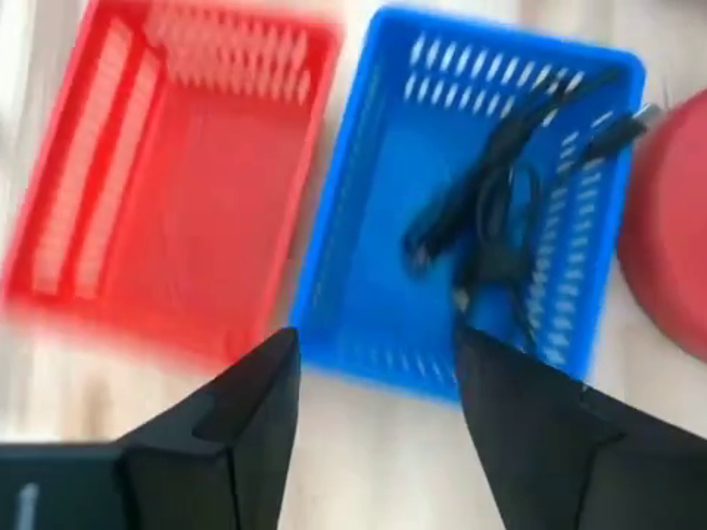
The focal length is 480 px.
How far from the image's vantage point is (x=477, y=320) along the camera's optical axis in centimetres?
23.5

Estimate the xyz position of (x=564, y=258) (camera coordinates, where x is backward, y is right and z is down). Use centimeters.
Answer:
(-20.5, 9.0, -0.3)

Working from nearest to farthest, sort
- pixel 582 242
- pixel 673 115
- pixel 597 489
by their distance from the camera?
pixel 597 489 → pixel 582 242 → pixel 673 115

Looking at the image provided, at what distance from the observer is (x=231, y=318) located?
0.778 ft

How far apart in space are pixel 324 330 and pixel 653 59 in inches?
8.77

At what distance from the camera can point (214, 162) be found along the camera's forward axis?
24.9 centimetres

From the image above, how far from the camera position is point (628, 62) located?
192mm

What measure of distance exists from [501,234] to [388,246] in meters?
0.055

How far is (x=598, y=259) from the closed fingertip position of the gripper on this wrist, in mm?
116

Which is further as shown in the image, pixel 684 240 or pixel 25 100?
pixel 25 100

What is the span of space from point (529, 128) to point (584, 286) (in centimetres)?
8.4

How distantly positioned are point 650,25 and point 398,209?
0.549 ft

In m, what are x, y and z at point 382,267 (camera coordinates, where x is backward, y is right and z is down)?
(-0.242, 0.014, 0.001)

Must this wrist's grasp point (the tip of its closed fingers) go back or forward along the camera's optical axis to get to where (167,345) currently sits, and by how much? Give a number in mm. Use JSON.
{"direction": "forward", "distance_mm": 75}

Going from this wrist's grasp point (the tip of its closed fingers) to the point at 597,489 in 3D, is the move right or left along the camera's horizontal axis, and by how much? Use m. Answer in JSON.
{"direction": "right", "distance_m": 0.024}

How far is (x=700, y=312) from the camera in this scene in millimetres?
213

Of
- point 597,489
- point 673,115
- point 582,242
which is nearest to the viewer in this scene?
point 597,489

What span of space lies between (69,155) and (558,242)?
224 mm

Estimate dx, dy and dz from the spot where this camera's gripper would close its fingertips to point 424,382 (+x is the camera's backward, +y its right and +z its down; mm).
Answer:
(-72, 20, 24)

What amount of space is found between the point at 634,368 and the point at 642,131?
11.6 cm

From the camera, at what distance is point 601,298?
18.4cm

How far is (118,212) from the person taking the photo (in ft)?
0.803

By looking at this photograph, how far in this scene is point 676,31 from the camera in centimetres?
25.6

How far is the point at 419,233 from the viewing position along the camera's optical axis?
242mm

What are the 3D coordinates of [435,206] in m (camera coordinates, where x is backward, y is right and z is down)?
(-0.245, 0.041, -0.030)

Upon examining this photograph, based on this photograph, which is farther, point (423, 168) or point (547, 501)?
point (423, 168)
